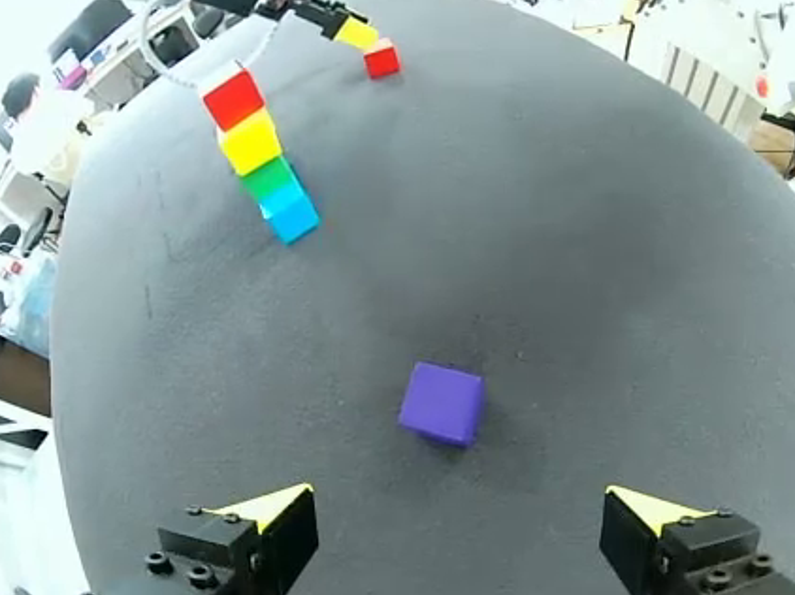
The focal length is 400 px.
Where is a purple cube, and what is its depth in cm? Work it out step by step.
Pixel: (443, 402)
Edge pixels: (406, 394), (480, 415)
Size in pixels = √((480 − 406)² + (415 − 394)²) = 77 px
True size ≈ 3.4 cm
Depth = focal length × true size / size in pixels = 400 × 3.4 / 77 = 17.7 cm
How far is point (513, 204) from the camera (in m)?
0.242
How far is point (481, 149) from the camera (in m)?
0.263
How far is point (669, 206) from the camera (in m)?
0.231
